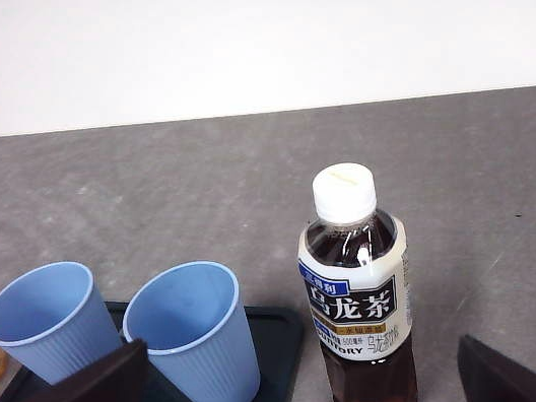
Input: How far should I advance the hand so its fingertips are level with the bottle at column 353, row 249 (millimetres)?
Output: about 104 millimetres
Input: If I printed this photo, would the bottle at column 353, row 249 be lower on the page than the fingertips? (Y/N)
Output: N
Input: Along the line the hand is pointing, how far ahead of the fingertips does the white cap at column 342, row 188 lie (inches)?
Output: about 4 inches
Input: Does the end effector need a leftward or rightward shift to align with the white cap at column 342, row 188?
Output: right
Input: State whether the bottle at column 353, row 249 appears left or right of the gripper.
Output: right
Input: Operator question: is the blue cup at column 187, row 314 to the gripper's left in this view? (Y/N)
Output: Y
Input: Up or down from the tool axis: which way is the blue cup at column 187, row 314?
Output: down
